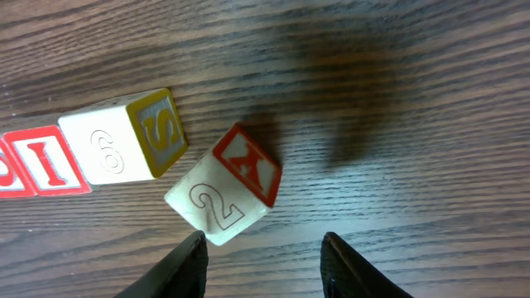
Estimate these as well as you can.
For the jaws to point directly at the red-bordered block at (39, 148), the camera frame direction is up.
Of the red-lettered block at (15, 185) and the pale block at (124, 132), the manipulator's fingertips sit nearer to the pale block.
Measured against the claw, the red-bordered block at (39, 148) lies left.
Moving straight along its axis, the tool tip reaches the level of the red-bordered block at (39, 148) after 0.022 m.
